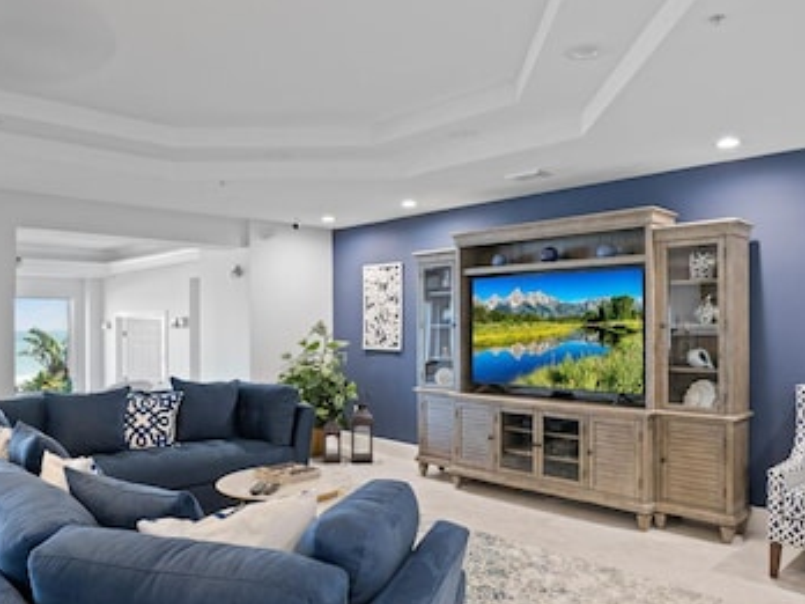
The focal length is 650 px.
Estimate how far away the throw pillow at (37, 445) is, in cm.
265.2
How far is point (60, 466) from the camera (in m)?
2.324
